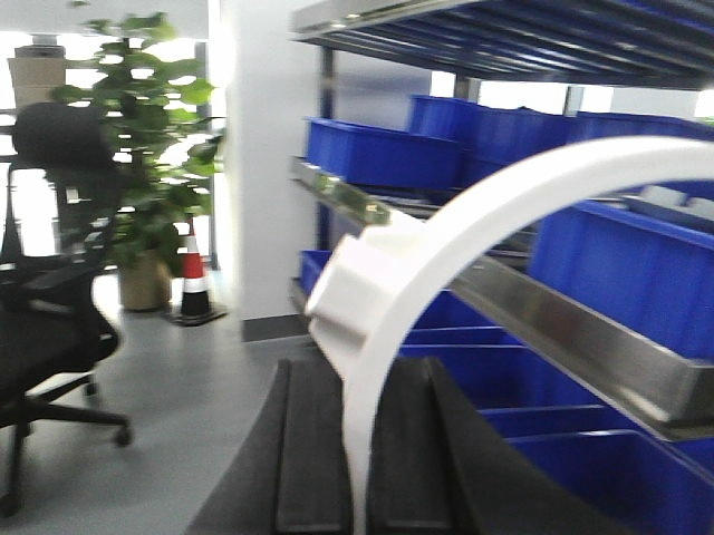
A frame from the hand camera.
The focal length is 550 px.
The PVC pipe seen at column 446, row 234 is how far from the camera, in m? Approximately 0.093 m.
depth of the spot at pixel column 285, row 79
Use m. Close to 2.317 m.
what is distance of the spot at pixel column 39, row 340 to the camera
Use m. 1.816 m or so.
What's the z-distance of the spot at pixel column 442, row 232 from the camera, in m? Roughly 0.094 m.
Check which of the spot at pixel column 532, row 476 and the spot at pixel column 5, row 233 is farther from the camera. The spot at pixel column 5, row 233 is deeper.
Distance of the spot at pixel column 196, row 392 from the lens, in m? It's roughly 2.417 m from the lens.
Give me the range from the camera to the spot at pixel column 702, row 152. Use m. About 0.092 m from the camera.
